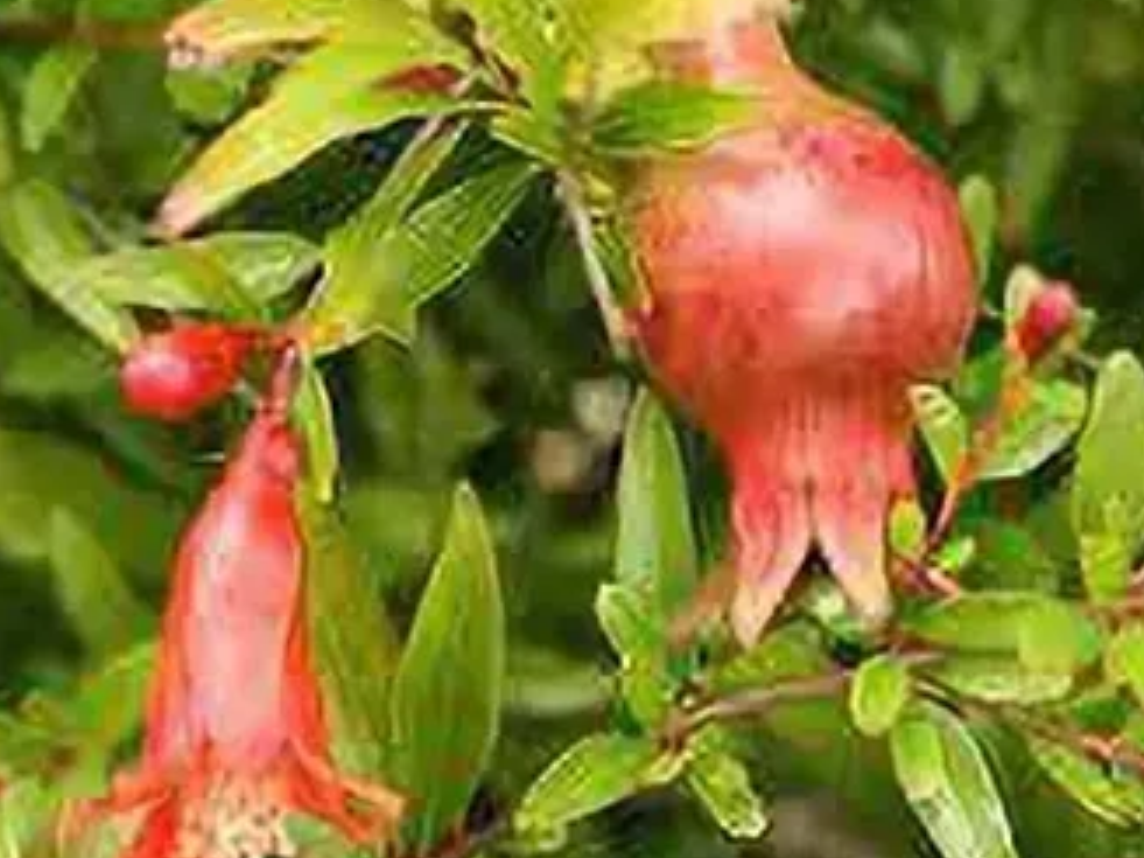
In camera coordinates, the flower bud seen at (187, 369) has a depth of 64.2 cm.
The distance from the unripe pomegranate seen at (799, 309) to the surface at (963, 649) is 4.5 cm.
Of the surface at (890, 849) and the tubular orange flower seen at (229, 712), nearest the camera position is the tubular orange flower seen at (229, 712).
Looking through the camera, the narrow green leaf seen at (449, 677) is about 67.2 cm away.
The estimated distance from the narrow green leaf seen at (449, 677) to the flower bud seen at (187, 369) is 5.0 cm.
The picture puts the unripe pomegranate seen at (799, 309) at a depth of 63.9 cm.
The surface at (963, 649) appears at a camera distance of 66.1 cm.
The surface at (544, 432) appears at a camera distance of 77.8 cm.
